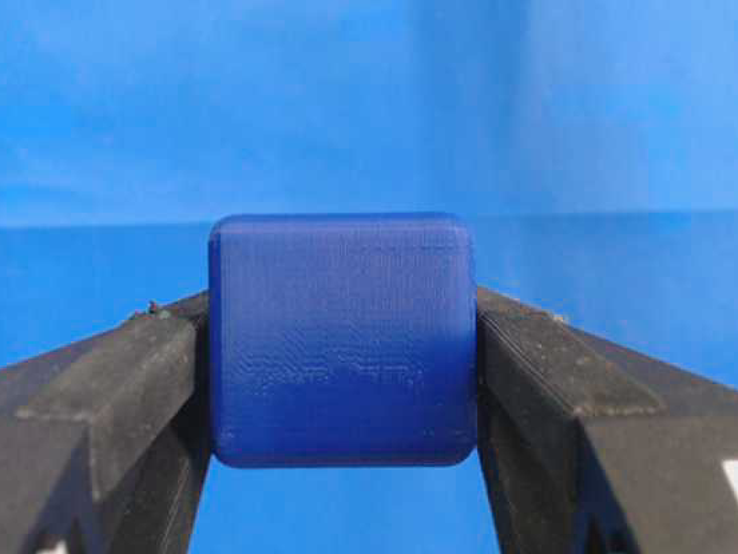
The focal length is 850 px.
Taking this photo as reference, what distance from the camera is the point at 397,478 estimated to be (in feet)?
1.242

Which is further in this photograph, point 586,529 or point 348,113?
point 348,113

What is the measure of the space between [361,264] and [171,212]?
26.6 centimetres

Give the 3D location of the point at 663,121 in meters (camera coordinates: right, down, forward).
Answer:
(0.139, -0.074, 0.406)

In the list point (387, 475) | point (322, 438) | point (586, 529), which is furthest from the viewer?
point (387, 475)

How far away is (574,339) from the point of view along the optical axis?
0.123 meters

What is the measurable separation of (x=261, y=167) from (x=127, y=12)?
9.7 cm

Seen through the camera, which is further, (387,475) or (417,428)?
(387,475)

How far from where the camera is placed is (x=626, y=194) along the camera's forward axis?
40.2cm

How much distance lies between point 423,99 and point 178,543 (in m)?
0.300

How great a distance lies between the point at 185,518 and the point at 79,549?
40mm

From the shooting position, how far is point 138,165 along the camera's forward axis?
0.387 meters

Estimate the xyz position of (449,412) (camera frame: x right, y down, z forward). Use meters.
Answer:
(0.013, 0.021, 0.135)

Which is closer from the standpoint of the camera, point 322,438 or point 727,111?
point 322,438

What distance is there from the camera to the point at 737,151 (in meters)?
0.407

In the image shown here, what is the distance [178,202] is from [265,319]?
26.5 cm

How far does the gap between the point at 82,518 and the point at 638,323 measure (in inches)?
13.26

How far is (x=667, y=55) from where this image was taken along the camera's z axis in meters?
0.410

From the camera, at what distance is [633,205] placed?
40.1cm

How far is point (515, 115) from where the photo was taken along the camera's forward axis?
15.83 inches

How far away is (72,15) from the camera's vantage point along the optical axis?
39.1 centimetres

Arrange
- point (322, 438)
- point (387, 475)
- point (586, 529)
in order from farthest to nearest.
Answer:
point (387, 475), point (322, 438), point (586, 529)

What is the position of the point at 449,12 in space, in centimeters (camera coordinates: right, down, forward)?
(3.8, -12.5, 40.4)
